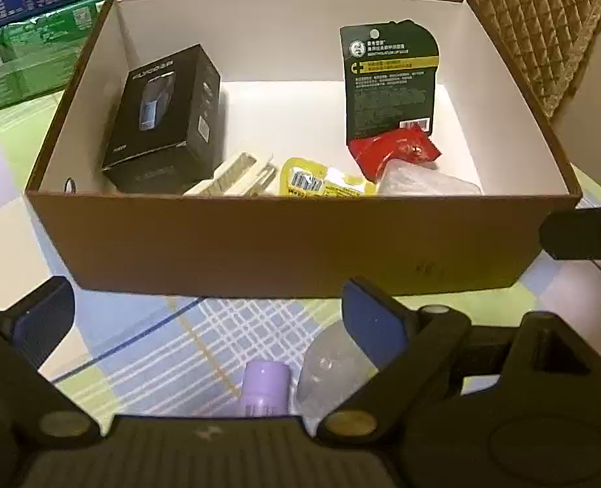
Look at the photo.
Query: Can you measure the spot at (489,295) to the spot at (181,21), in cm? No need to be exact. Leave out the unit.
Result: 37
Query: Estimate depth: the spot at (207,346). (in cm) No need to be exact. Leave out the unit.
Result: 34
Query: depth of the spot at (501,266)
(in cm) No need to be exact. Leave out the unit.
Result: 34
